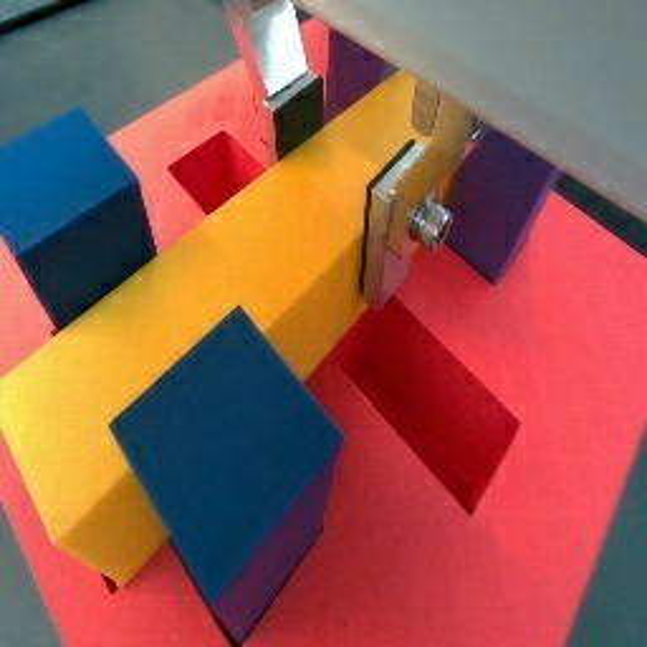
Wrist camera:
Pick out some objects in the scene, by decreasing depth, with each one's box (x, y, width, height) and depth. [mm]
purple block: [326, 30, 68, 91]; 168 mm
red board with slots: [0, 63, 647, 584]; 149 mm
purple block: [447, 131, 112, 152]; 146 mm
blue block: [0, 109, 157, 220]; 90 mm
blue block: [111, 308, 233, 334]; 68 mm

